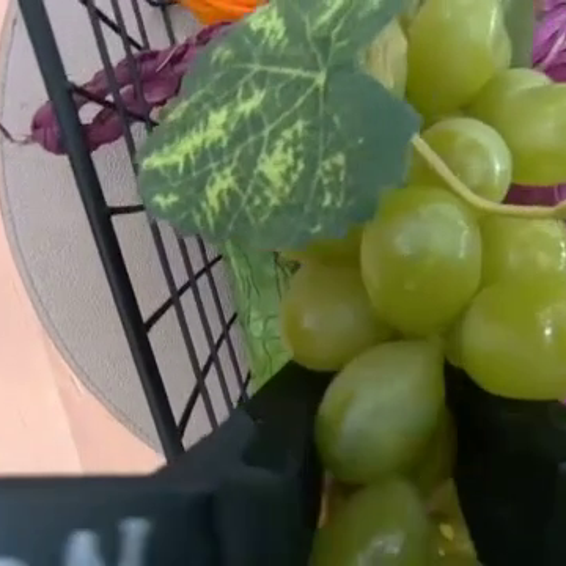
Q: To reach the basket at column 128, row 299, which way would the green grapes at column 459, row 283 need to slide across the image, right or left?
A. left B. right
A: A.
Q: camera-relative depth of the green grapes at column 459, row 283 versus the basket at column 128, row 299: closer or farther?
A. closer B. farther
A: A.
